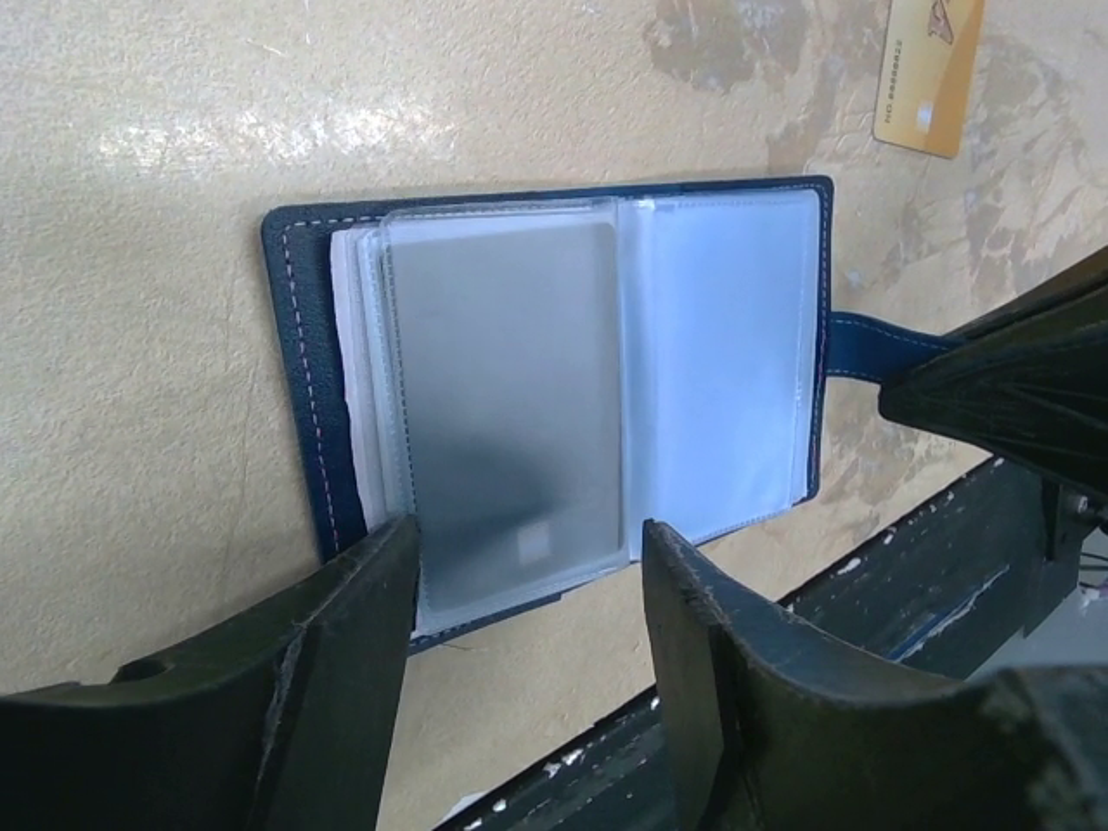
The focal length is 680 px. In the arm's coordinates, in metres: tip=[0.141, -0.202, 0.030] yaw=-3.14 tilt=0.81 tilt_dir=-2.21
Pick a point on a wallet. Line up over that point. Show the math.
Wallet: at (537, 373)
Where the gripper would land: (501, 515)
Error right in the image ≈ 0.009 m
Error up in the image ≈ 0.033 m
Image right, in the arm's axes = (cos(yaw), sin(yaw)) = (cos(-3.14), sin(-3.14)) = (-1.000, -0.002)
Image up, in the arm's axes = (-sin(yaw), cos(yaw)) = (0.002, -1.000)
Move = error right * image right + error up * image up = 0.009 * (-1.000, -0.002) + 0.033 * (0.002, -1.000) = (-0.009, -0.033) m
Goal = tip + move = (0.141, -0.202) + (-0.009, -0.033) = (0.132, -0.235) m
Length of the move = sqrt((-0.009)^2 + (-0.033)^2) = 0.034 m
Already lined up (within 0.02 m)? 0.034 >= 0.02, so no
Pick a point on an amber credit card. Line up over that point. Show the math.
Amber credit card: at (932, 38)
Where the gripper would land: (501, 515)
Error right in the image ≈ 0.168 m
Error up in the image ≈ 0.134 m
Image right, in the arm's axes = (cos(yaw), sin(yaw)) = (cos(-3.14), sin(-3.14)) = (-1.000, -0.002)
Image up, in the arm's axes = (-sin(yaw), cos(yaw)) = (0.002, -1.000)
Move = error right * image right + error up * image up = 0.168 * (-1.000, -0.002) + 0.134 * (0.002, -1.000) = (-0.168, -0.134) m
Goal = tip + move = (0.141, -0.202) + (-0.168, -0.134) = (-0.027, -0.336) m
Length of the move = sqrt((-0.168)^2 + (-0.134)^2) = 0.215 m
Already lined up (within 0.02 m)? 0.215 >= 0.02, so no
